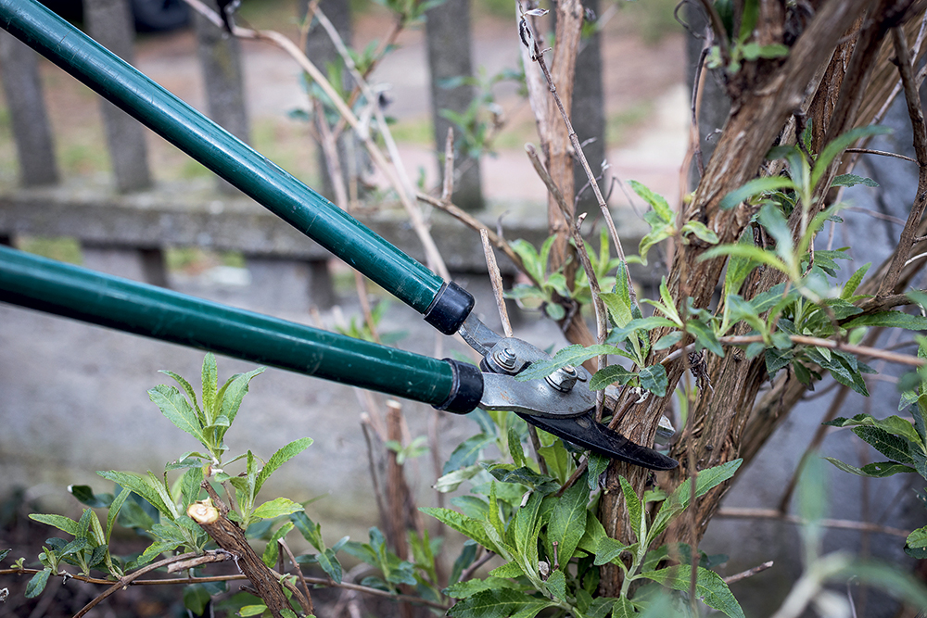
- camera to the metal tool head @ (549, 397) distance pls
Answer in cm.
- The z-distance from the camera to the metal tool head @ (549, 397) is 68.1 cm.
